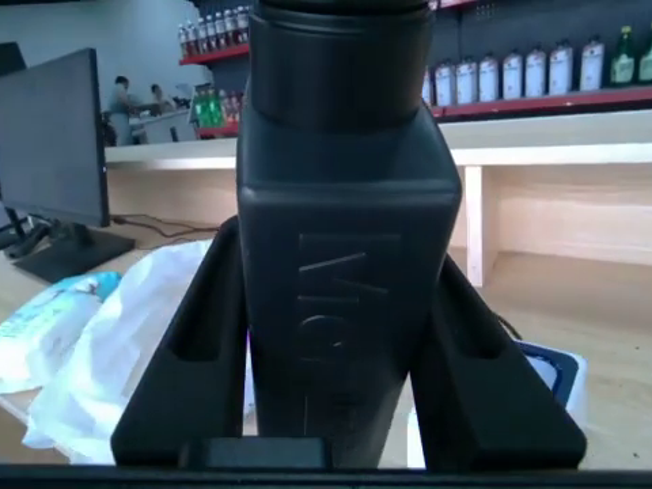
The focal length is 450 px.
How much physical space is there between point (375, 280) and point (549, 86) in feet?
6.583

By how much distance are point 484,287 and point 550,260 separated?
0.334 feet

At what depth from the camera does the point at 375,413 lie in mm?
104

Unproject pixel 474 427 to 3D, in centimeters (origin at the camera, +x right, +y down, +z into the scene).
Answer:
(2.2, 2.8, 6.9)

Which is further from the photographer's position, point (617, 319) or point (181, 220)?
point (181, 220)

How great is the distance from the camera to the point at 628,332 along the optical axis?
443 mm

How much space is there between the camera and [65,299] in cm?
56.2

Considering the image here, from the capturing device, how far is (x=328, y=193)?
0.216 feet

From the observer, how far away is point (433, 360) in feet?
0.286

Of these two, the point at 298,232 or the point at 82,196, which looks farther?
the point at 82,196

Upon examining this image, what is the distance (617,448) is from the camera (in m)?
0.341

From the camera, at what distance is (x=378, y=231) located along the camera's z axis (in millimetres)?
69

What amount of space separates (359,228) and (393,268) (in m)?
0.010

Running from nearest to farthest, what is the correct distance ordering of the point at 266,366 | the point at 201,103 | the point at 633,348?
1. the point at 266,366
2. the point at 633,348
3. the point at 201,103

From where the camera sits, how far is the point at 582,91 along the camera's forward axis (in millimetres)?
1724

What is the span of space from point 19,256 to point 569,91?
189.6 centimetres

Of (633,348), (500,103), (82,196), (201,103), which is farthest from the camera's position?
(201,103)

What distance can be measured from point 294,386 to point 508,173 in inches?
21.53

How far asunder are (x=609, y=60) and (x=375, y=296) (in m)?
2.061

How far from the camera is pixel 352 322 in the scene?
0.271ft

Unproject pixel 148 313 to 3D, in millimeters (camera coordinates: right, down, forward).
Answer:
(-222, 86, 539)

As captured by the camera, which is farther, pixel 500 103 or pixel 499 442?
pixel 500 103

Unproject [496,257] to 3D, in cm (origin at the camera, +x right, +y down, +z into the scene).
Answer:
(21.7, 1.7, 59.2)
